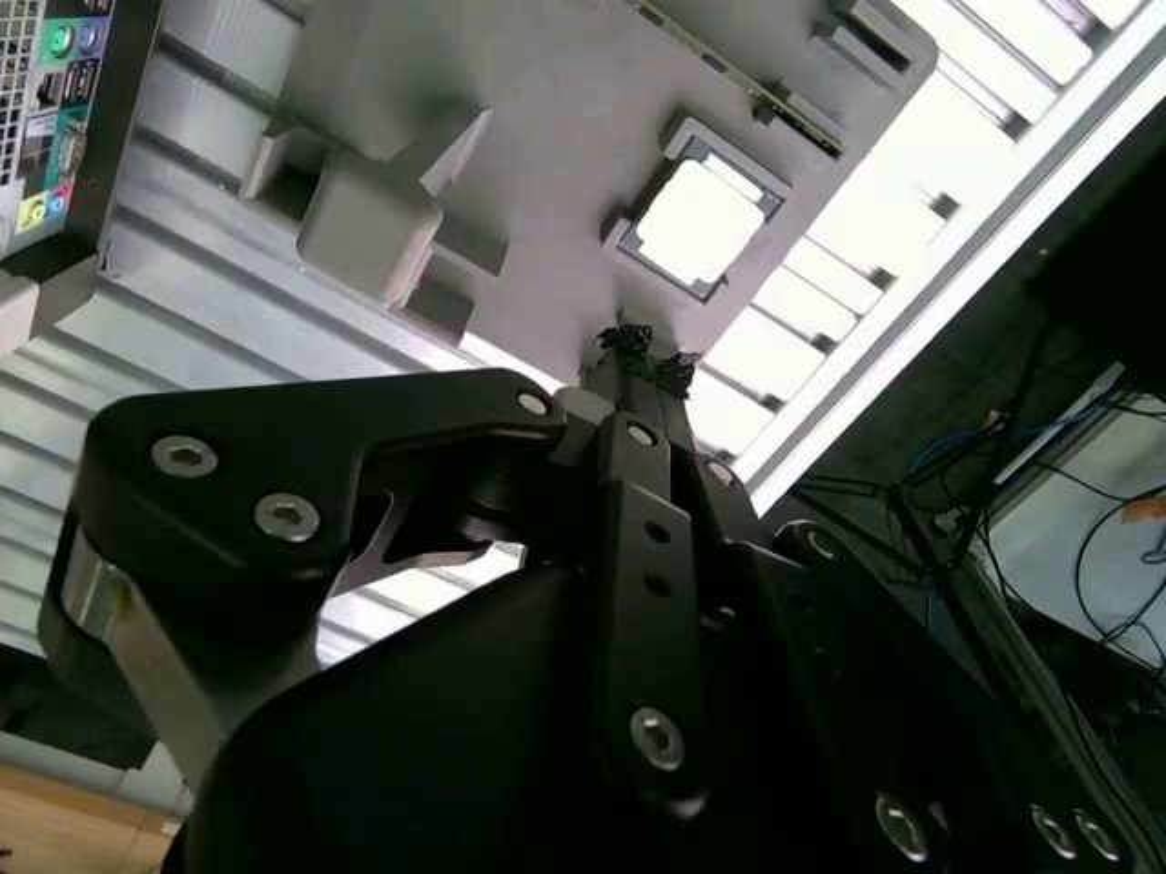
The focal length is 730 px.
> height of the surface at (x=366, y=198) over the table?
5.5 inches
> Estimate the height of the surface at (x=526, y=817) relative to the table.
11.3 inches
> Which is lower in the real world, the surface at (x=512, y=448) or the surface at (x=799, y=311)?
the surface at (x=799, y=311)
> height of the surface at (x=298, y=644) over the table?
10.6 inches
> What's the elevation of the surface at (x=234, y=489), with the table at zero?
10.3 inches
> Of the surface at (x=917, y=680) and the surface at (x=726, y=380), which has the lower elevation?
the surface at (x=726, y=380)
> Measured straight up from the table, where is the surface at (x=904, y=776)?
11.0 inches
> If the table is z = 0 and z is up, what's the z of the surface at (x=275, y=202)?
1.3 inches
